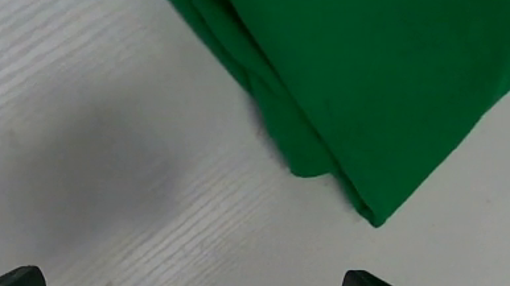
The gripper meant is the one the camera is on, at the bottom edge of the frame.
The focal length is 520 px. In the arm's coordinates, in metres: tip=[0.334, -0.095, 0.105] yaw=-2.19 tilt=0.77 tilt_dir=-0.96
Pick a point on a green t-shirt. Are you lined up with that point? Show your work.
Green t-shirt: pixel (389, 15)
Spot straight below the gripper: (139, 226)
Offset right in the picture ≈ 0.102 m
Offset up in the picture ≈ 0.091 m
Picture right, in the arm's axes = (cos(yaw), sin(yaw)) = (cos(-2.19), sin(-2.19)) = (-0.580, -0.814)
Picture up, in the arm's axes = (-sin(yaw), cos(yaw)) = (0.814, -0.580)
Move = offset right * picture right + offset up * picture up = 0.102 * (-0.580, -0.814) + 0.091 * (0.814, -0.580) = (0.015, -0.136) m
Target = tip + move = (0.334, -0.095) + (0.015, -0.136) = (0.349, -0.231) m
Distance to move = sqrt(0.015^2 + (-0.136)^2) = 0.137 m
Lined up (within 0.02 m)? 0.137 >= 0.02, so no
